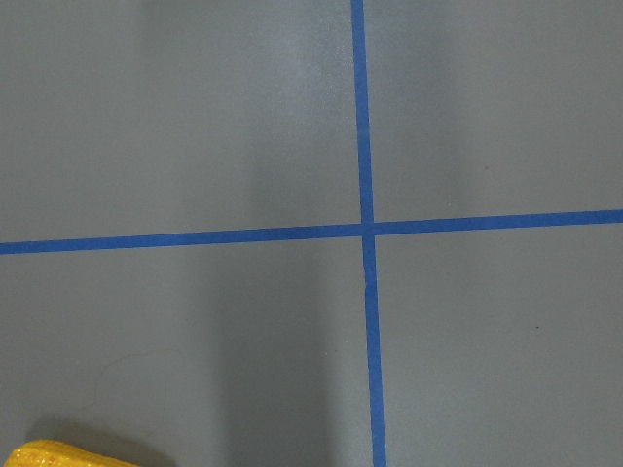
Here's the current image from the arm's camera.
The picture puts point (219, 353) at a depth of 0.360 m.
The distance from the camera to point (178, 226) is 0.372 m.
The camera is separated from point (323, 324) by 0.353 m.
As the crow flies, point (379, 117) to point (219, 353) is 0.229 m.
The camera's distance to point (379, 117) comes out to 0.360 m.
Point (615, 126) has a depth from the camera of 0.341 m.
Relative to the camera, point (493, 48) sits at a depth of 0.354 m.
